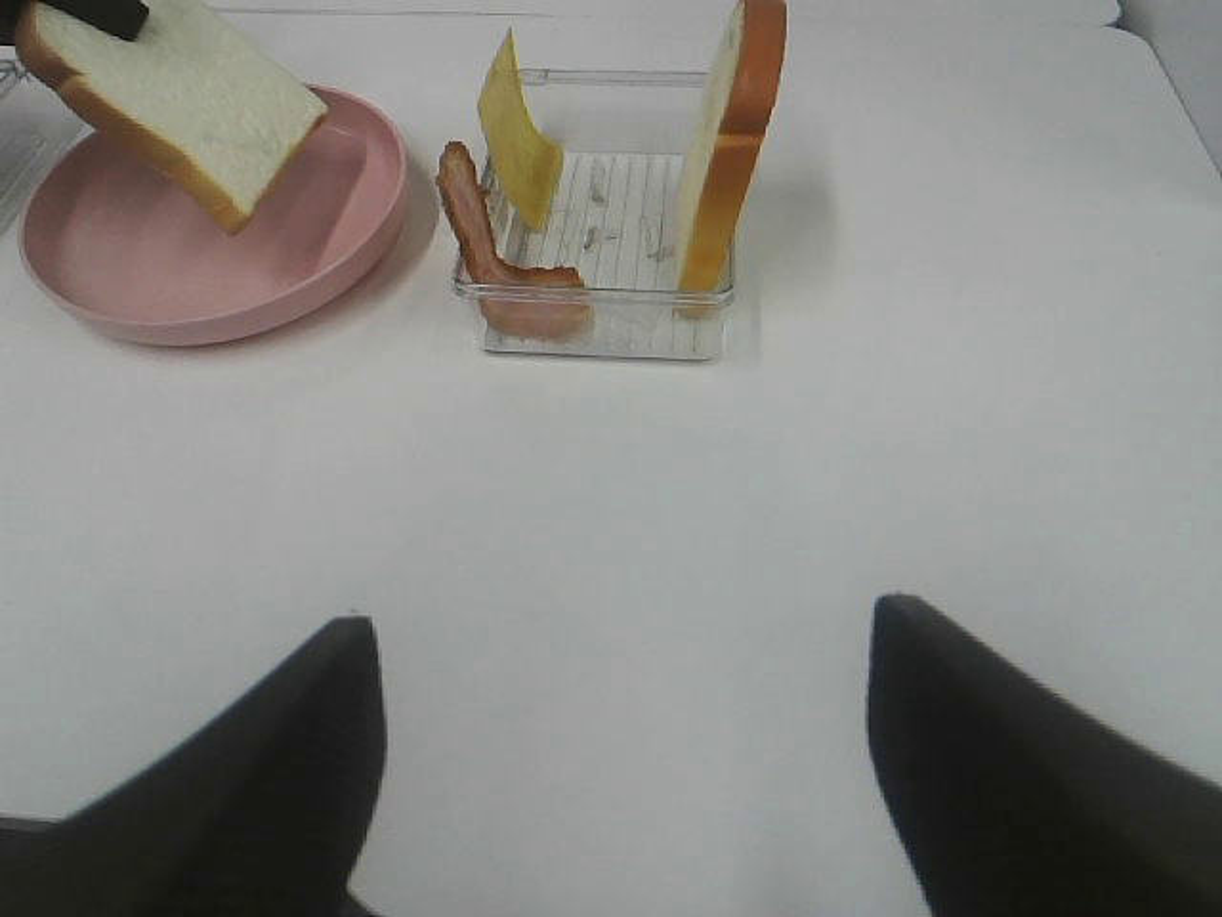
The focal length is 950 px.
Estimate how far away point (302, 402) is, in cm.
46.3
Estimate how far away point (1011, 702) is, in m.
0.09
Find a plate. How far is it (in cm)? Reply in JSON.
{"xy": [193, 268], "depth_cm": 51.8}
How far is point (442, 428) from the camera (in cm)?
45.0
